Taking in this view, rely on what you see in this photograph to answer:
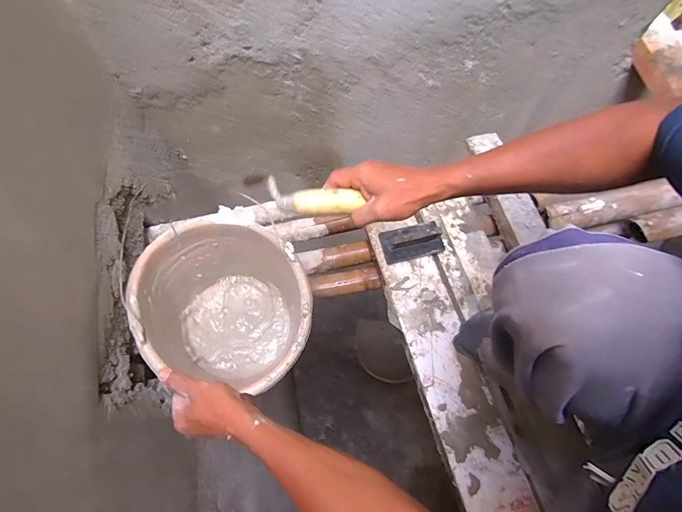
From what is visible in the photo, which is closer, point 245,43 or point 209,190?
point 245,43

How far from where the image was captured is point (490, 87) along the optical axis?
3.294 ft

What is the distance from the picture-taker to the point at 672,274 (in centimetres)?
24.2

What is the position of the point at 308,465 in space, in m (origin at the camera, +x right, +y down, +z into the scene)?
(-0.035, 0.224, 0.381)

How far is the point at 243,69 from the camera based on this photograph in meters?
0.795

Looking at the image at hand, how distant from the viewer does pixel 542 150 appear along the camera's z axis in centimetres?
37.3

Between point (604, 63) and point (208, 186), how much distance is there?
1207 mm

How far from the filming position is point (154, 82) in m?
0.777

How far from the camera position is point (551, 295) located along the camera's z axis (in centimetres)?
25.4

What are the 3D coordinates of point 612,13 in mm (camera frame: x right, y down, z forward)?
(656, -585, 858)

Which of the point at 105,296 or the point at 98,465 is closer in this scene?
the point at 98,465

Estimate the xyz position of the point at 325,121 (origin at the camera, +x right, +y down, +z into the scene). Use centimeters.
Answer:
(-4.4, -38.0, 100.5)

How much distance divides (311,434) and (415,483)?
1.912 feet

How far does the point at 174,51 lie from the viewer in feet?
2.378

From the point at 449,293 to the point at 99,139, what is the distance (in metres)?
0.699

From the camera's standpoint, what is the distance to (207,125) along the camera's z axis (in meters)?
0.926

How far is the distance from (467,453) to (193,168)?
0.974 meters

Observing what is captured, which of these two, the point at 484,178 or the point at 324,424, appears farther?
the point at 324,424

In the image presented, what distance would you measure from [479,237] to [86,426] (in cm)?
68.7

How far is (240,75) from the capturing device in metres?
0.807

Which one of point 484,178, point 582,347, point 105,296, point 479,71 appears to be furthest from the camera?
point 479,71

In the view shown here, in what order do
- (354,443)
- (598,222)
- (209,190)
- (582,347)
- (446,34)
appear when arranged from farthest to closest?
1. (354,443)
2. (209,190)
3. (446,34)
4. (598,222)
5. (582,347)

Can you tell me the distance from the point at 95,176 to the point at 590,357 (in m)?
0.720
